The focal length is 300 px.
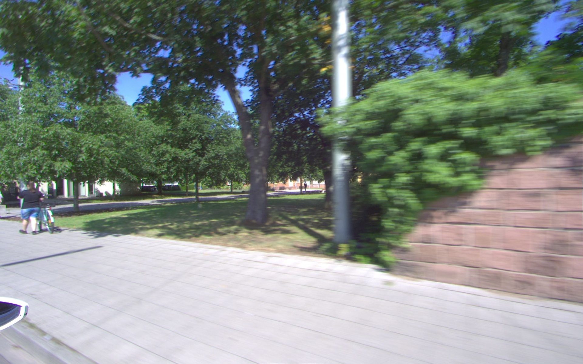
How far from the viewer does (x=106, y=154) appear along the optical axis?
15853 millimetres

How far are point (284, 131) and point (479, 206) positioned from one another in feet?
45.5

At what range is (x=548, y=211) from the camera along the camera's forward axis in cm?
314

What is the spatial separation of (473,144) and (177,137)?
21.3m

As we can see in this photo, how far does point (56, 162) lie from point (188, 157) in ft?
26.8

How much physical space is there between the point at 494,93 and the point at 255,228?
21.8 ft

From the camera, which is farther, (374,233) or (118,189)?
(118,189)

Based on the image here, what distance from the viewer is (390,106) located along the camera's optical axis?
3.60 meters

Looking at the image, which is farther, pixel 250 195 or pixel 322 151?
pixel 250 195

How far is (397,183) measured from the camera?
11.9 ft

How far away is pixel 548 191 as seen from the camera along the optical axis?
10.3ft

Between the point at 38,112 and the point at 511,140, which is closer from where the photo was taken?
the point at 511,140

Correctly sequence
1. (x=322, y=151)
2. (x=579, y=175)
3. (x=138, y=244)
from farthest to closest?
(x=138, y=244), (x=322, y=151), (x=579, y=175)

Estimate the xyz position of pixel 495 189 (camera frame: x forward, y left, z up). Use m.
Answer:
(3.37, -2.30, -0.02)

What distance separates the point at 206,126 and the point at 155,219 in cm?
1205

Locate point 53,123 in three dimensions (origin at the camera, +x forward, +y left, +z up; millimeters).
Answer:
(15511, 12377, 3181)

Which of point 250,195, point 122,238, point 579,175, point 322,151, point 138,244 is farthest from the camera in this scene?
point 250,195

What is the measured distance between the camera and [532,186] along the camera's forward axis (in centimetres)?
318

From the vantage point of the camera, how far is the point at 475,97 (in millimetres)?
3359

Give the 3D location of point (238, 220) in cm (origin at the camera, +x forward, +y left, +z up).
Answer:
(932, 166, -100)

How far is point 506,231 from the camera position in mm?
3319

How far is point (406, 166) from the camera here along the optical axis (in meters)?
3.70

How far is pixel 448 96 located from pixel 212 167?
22007 millimetres
